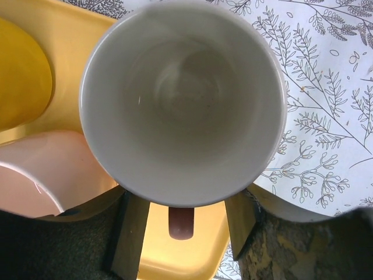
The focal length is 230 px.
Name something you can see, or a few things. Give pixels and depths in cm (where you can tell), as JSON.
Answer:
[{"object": "pale cup", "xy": [183, 100]}, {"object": "yellow tray", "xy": [192, 256], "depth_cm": 22.7}]

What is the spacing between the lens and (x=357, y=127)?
0.641ft

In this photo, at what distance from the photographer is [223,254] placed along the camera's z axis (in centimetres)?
21.5

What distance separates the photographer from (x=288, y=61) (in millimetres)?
183

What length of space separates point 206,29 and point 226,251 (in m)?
0.209

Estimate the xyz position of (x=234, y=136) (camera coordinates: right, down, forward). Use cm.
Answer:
(2.3, -0.3, 11.3)

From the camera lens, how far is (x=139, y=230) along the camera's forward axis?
0.380 ft

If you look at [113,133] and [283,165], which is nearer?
[113,133]

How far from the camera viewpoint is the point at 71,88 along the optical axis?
0.616ft

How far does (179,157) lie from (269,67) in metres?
0.059

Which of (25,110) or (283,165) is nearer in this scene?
(25,110)

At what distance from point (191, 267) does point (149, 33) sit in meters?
0.220

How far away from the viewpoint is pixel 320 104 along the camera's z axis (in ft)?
0.626

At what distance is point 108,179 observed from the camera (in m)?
0.170

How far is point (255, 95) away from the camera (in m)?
0.103

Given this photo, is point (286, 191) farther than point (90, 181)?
Yes

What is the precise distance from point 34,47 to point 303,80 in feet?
0.690

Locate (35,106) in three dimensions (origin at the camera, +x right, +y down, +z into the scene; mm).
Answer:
(-116, -27, 171)
